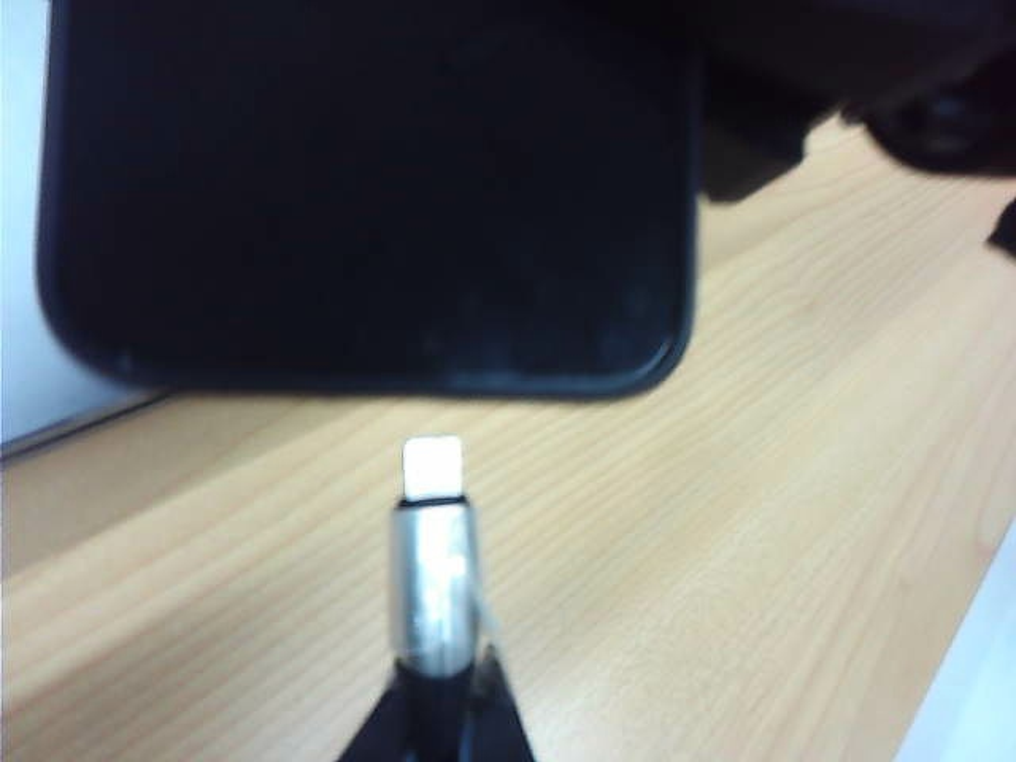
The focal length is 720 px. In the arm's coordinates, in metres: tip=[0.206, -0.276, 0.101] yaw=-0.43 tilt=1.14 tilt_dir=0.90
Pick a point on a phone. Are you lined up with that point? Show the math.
Phone: pixel (367, 191)
Going straight down, the gripper lands at: (306, 735)
Offset right in the picture ~ -0.028 m (measured parallel to the ground, though from here the point appears right of the landing spot)
Offset up in the picture ~ 0.046 m
Picture right, in the arm's axes = (cos(yaw), sin(yaw)) = (cos(-0.43), sin(-0.43)) = (0.909, -0.417)
Picture up, in the arm's axes = (-sin(yaw), cos(yaw)) = (0.417, 0.909)
Move = offset right * picture right + offset up * picture up = -0.028 * (0.909, -0.417) + 0.046 * (0.417, 0.909) = (-0.006, 0.053) m
New position = tip + move = (0.206, -0.276) + (-0.006, 0.053) = (0.200, -0.223) m
Length of the move = sqrt((-0.006)**2 + 0.053**2) = 0.053 m
Lined up (within 0.02 m)? 0.053 >= 0.02, so no
